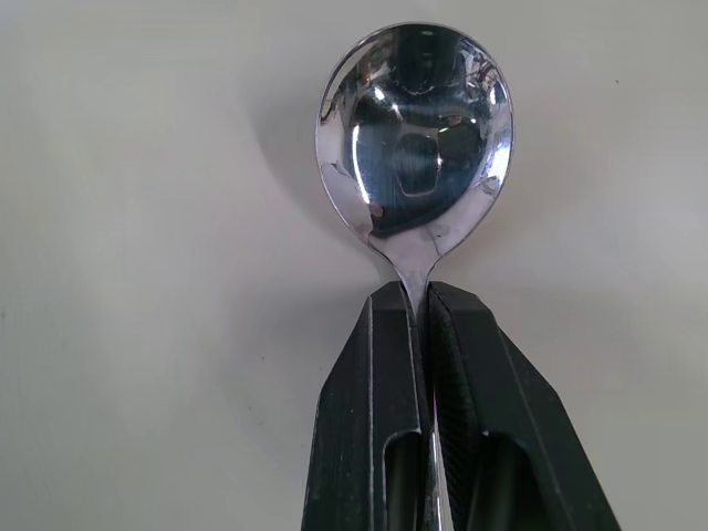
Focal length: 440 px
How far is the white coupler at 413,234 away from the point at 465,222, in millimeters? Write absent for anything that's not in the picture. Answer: absent
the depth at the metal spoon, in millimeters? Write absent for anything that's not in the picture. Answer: 97mm
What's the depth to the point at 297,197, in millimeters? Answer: 116mm
